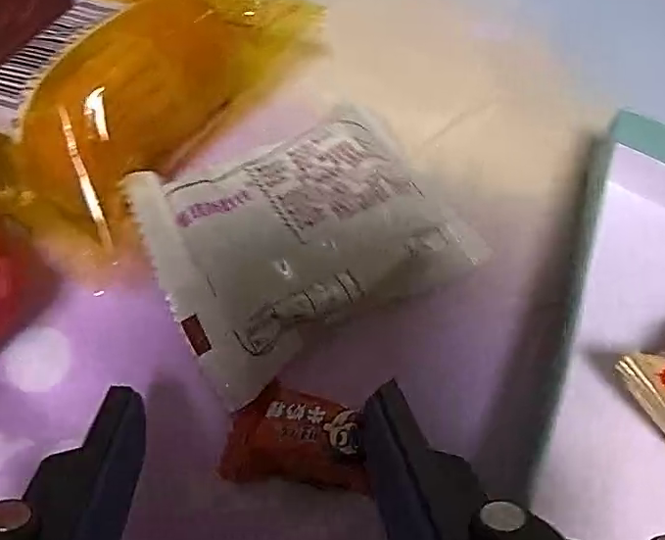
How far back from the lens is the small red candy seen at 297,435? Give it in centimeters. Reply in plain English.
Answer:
Seen from the camera, the small red candy seen at 297,435 lies at a depth of 13 centimeters.
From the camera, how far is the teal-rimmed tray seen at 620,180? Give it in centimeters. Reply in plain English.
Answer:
The range from the camera to the teal-rimmed tray seen at 620,180 is 18 centimeters.
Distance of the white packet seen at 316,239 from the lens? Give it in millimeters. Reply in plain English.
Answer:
The depth of the white packet seen at 316,239 is 145 millimeters.
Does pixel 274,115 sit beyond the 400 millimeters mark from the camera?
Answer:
No
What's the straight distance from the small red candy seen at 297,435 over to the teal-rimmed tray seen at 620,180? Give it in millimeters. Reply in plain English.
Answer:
A straight line from the small red candy seen at 297,435 to the teal-rimmed tray seen at 620,180 would be 135 millimeters long.
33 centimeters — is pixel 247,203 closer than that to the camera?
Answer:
Yes
